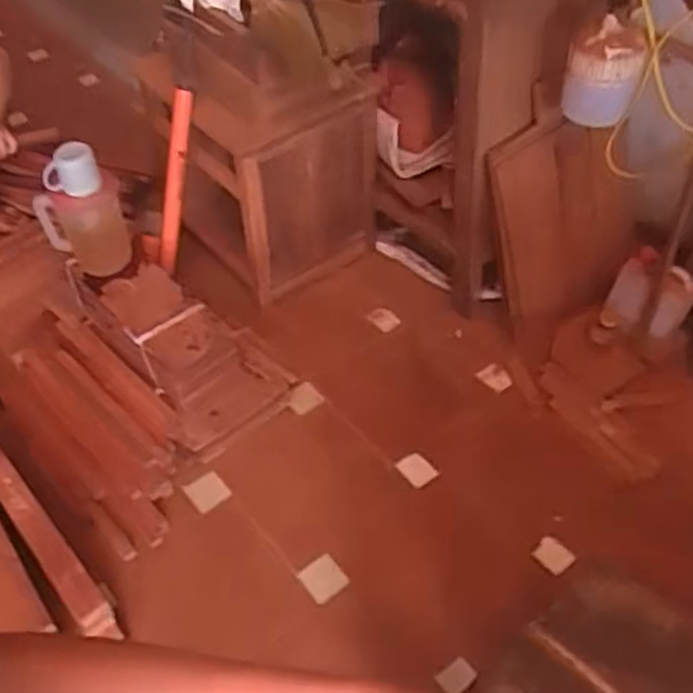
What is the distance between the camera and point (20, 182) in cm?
223.1

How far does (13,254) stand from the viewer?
2.209 metres

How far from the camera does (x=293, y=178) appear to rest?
1.805 metres

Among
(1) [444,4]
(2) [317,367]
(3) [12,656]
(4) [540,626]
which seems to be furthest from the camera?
(2) [317,367]

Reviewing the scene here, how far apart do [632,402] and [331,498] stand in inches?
25.97

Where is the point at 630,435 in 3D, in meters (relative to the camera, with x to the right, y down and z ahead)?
(0.572, 0.183, 1.700)

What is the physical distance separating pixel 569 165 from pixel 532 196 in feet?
0.344

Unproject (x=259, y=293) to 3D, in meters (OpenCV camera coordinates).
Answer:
(-0.202, -0.119, 1.825)

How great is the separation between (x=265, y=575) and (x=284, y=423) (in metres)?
0.340

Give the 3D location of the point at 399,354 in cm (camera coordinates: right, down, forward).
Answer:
(11.7, 1.9, 190.9)

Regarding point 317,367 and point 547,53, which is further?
point 317,367

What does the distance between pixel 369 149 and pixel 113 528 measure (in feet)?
3.290

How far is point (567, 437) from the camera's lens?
67.28 inches

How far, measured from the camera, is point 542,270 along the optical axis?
1.901 m

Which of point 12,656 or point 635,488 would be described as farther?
point 635,488

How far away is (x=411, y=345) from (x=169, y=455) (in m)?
0.627

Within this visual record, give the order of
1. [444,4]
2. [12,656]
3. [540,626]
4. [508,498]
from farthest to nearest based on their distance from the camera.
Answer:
[508,498]
[444,4]
[540,626]
[12,656]

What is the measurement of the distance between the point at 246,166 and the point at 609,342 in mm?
869

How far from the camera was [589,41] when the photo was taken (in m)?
1.483

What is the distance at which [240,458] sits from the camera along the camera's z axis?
1.674 m

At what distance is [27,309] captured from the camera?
6.783ft

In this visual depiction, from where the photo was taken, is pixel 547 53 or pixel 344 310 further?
pixel 344 310

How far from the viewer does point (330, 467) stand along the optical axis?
1693 millimetres
